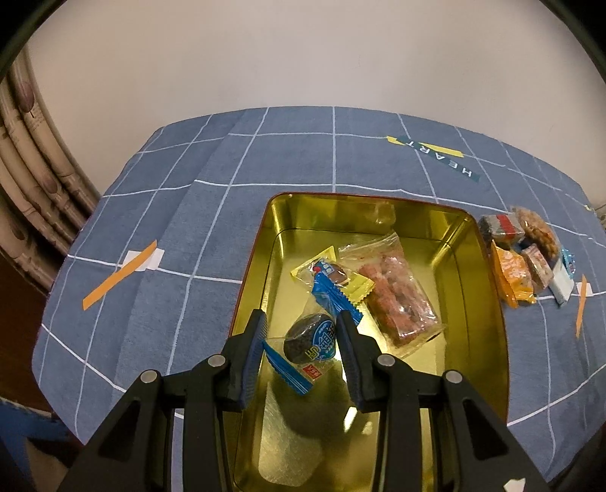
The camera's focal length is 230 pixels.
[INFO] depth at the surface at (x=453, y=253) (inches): 7.3
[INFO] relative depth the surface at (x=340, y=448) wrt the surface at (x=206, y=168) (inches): -6.5
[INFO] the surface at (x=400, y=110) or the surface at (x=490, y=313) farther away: surface at (x=400, y=110)
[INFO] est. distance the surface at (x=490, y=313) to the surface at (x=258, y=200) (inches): 9.6
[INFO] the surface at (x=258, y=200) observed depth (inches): 9.7
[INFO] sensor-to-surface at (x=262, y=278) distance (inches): 6.7
